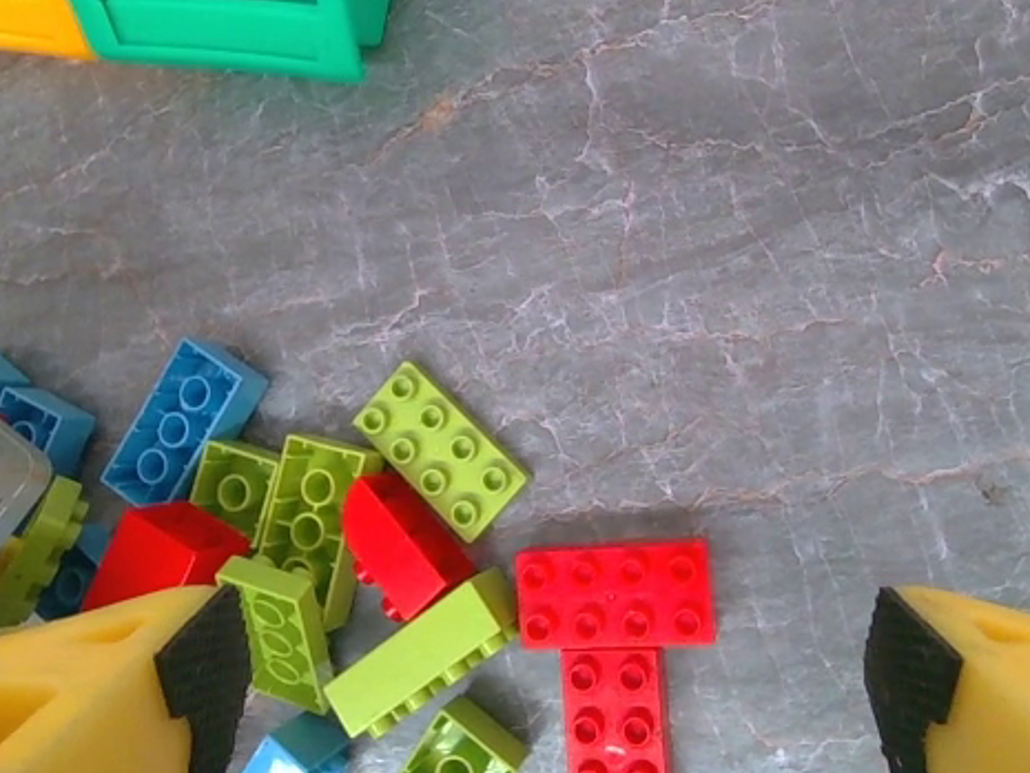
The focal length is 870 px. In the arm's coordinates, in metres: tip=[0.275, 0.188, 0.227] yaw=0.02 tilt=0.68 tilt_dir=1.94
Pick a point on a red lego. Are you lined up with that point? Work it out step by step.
Red lego: pixel (614, 594)
Going straight down, the gripper lands at: (720, 508)
Offset right in the picture ≈ -0.033 m
Offset up in the picture ≈ -0.027 m
Picture right, in the arm's axes = (cos(yaw), sin(yaw)) = (cos(0.02), sin(0.02)) = (1.000, 0.020)
Picture up, in the arm's axes = (-sin(yaw), cos(yaw)) = (-0.020, 1.000)
Move = offset right × picture right + offset up × picture up = -0.033 × (1.000, 0.020) + (-0.027) × (-0.020, 1.000) = (-0.032, -0.028) m
Target = tip + move = (0.275, 0.188) + (-0.032, -0.028) = (0.243, 0.160) m
Distance to move = √((-0.032)² + (-0.028)²) = 0.043 m
Lined up (within 0.02 m)? 0.043 ≥ 0.02, so no
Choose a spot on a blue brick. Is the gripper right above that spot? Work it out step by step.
Blue brick: pixel (47, 419)
Going straight down, the gripper lands at: (720, 508)
Offset right in the picture ≈ -0.266 m
Offset up in the picture ≈ 0.032 m
Picture right, in the arm's axes = (cos(yaw), sin(yaw)) = (cos(0.02), sin(0.02)) = (1.000, 0.020)
Picture up, in the arm's axes = (-sin(yaw), cos(yaw)) = (-0.020, 1.000)
Move = offset right × picture right + offset up × picture up = -0.266 × (1.000, 0.020) + 0.032 × (-0.020, 1.000) = (-0.267, 0.027) m
Target = tip + move = (0.275, 0.188) + (-0.267, 0.027) = (0.008, 0.215) m
Distance to move = √((-0.267)² + 0.027²) = 0.268 m
Lined up (within 0.02 m)? 0.268 ≥ 0.02, so no
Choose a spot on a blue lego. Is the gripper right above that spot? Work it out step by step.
Blue lego: pixel (204, 397)
Going straight down, the gripper lands at: (720, 508)
Offset right in the picture ≈ -0.194 m
Offset up in the picture ≈ 0.040 m
Picture right, in the arm's axes = (cos(yaw), sin(yaw)) = (cos(0.02), sin(0.02)) = (1.000, 0.020)
Picture up, in the arm's axes = (-sin(yaw), cos(yaw)) = (-0.020, 1.000)
Move = offset right × picture right + offset up × picture up = -0.194 × (1.000, 0.020) + 0.040 × (-0.020, 1.000) = (-0.195, 0.036) m
Target = tip + move = (0.275, 0.188) + (-0.195, 0.036) = (0.080, 0.224) m
Distance to move = √((-0.195)² + 0.036²) = 0.198 m
Lined up (within 0.02 m)? 0.198 ≥ 0.02, so no
